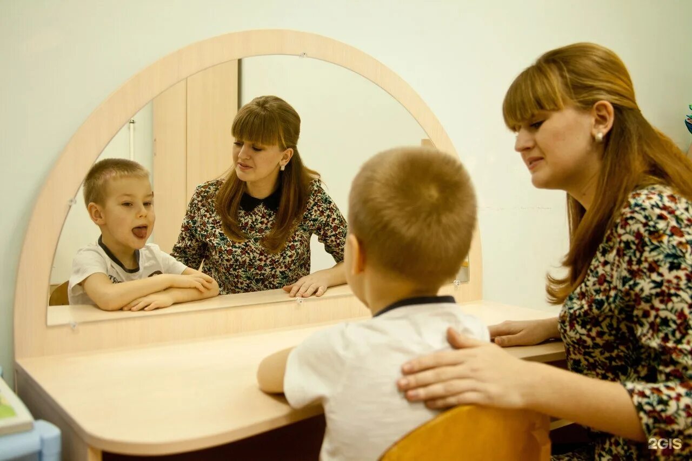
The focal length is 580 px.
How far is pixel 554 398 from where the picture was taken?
2.67ft

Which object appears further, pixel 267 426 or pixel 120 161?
pixel 120 161

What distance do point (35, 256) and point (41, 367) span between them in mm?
211

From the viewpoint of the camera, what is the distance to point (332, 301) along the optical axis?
4.74 ft

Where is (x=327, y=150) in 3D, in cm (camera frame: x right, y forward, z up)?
(-5, 144, 20)

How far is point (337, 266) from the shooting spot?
4.84ft

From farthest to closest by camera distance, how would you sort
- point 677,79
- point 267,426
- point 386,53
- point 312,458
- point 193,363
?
1. point 677,79
2. point 386,53
3. point 312,458
4. point 193,363
5. point 267,426

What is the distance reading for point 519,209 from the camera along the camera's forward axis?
1902 millimetres

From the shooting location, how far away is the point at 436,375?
2.44ft

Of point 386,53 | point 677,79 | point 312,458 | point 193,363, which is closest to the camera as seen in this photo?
point 193,363

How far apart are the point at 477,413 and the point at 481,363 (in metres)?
0.07

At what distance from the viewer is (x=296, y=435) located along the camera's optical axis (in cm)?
127

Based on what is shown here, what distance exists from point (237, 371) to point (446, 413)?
0.44 m

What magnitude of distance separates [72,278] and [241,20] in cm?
69

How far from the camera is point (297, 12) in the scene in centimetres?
142

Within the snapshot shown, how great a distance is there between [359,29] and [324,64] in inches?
6.9

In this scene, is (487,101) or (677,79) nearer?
(487,101)

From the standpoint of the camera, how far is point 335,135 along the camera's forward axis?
1452 millimetres

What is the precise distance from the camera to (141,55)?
48.4 inches

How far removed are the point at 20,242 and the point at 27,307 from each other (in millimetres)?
130

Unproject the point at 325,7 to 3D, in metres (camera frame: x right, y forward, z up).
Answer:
(-0.05, 1.47, 0.57)

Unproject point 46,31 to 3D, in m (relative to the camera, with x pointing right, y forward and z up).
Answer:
(-0.58, 1.12, 0.39)

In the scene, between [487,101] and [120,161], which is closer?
[120,161]
